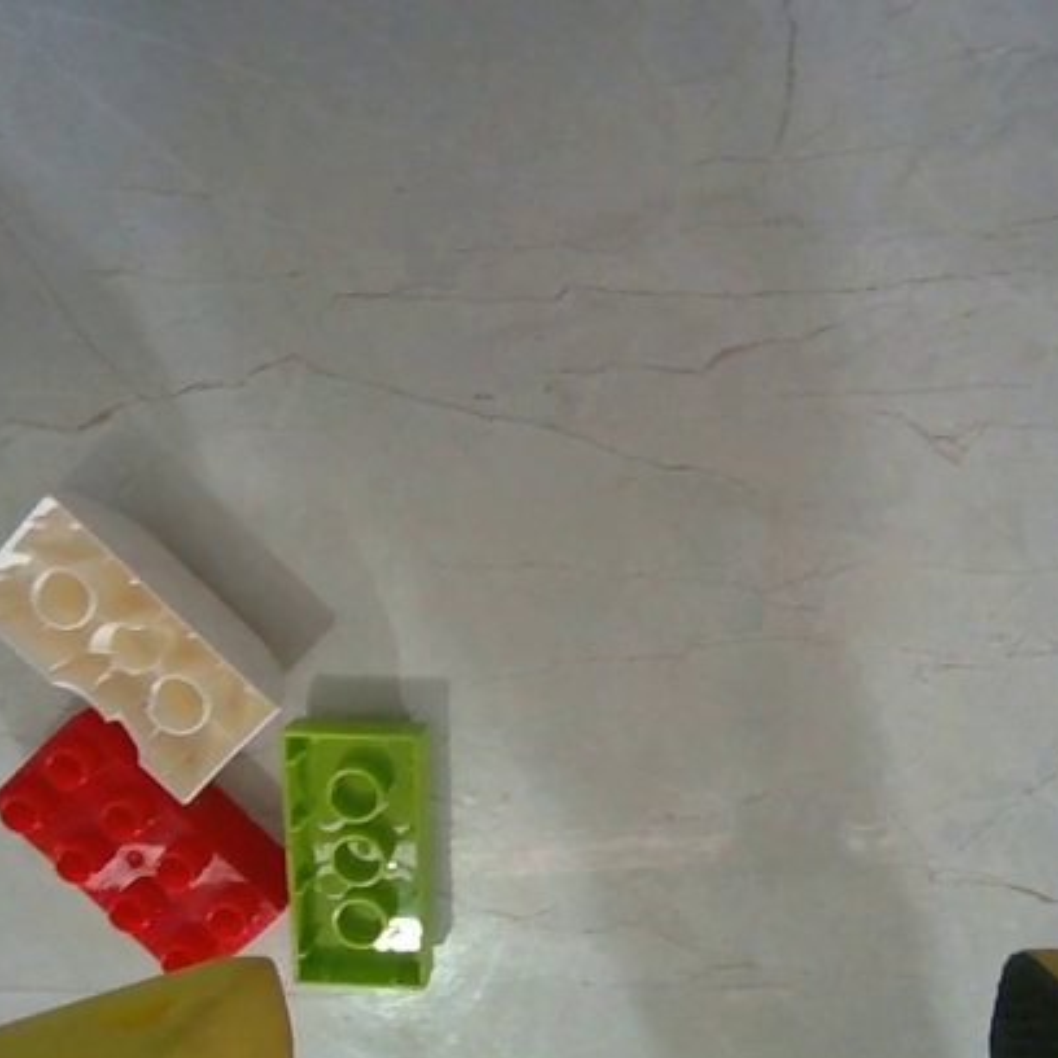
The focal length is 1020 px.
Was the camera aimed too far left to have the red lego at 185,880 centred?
no
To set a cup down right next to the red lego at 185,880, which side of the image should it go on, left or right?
left
